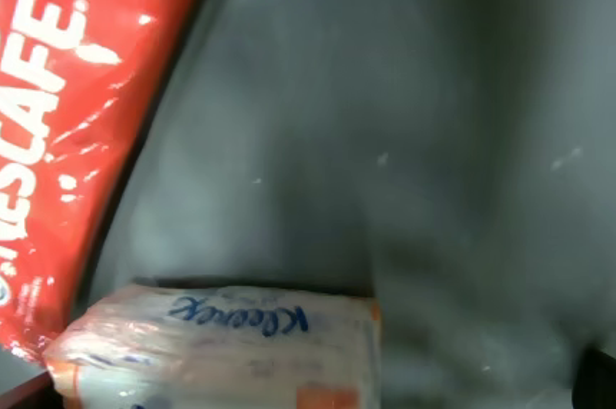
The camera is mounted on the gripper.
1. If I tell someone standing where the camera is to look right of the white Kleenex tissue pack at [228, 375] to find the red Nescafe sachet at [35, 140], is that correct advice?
no
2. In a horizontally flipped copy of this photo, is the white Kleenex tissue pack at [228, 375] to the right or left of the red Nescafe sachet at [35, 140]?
left
